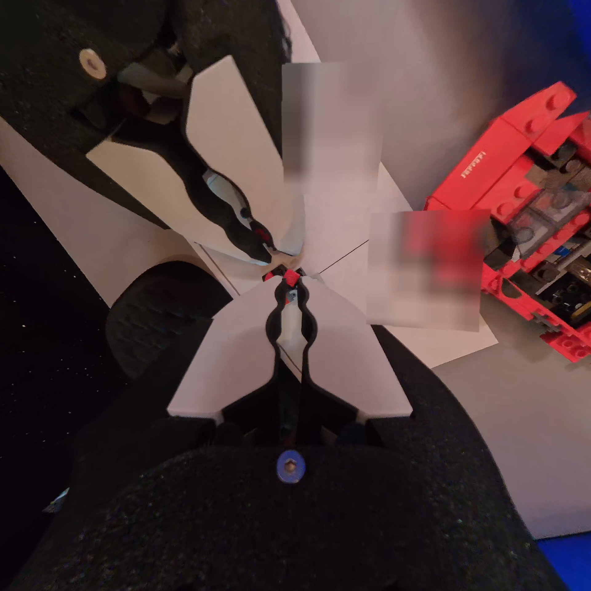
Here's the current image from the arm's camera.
Calculate the distance from the surface at column 498, row 410 to the surface at column 32, row 251.
(1) 0.05 metres
(2) 0.37 metres
(3) 0.19 metres
(4) 0.10 metres
2
Looking at this photo, is the surface at column 531, row 413 or the surface at column 156, row 178 farther from where the picture was taken?
(1) the surface at column 531, row 413
(2) the surface at column 156, row 178
1
Which is nearer to the camera, would you say: the surface at column 562, row 171 or the surface at column 544, row 372?
(1) the surface at column 544, row 372
(2) the surface at column 562, row 171
2
Range to the surface at column 498, row 410?
(1) 0.16 metres
(2) 0.24 metres
(3) 0.37 metres
1
From the camera, how far is the surface at column 32, row 251?
(1) 0.20 metres
(2) 0.36 metres
(3) 0.06 metres
(4) 0.11 metres
1
